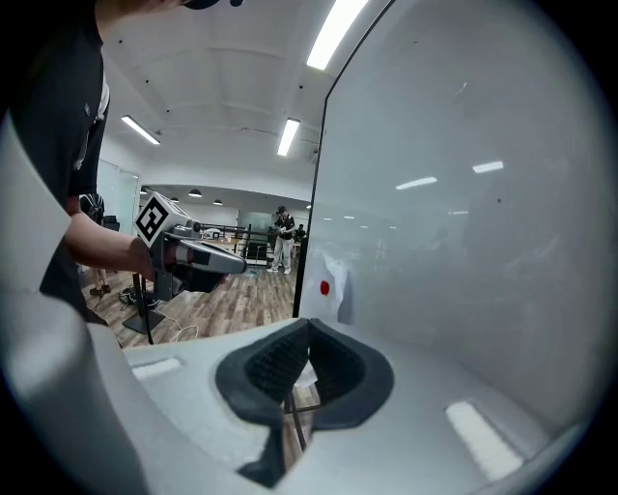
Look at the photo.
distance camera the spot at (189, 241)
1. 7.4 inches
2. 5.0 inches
1

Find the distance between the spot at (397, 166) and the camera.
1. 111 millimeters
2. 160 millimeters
2

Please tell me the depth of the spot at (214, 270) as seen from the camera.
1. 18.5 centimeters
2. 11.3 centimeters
1

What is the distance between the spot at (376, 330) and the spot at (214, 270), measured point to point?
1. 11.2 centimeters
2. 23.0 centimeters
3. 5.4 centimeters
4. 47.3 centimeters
2

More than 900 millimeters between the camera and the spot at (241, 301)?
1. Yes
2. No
1

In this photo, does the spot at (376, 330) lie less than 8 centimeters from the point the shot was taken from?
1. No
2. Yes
1

